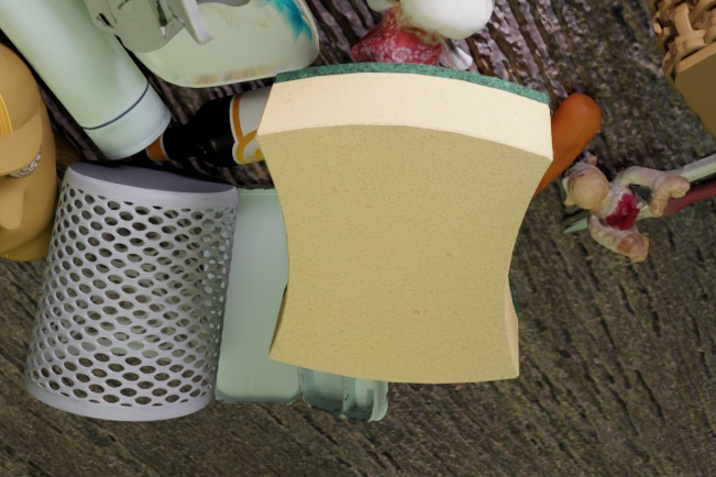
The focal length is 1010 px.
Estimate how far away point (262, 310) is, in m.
0.87
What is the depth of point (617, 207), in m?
0.83
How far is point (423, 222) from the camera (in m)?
0.71
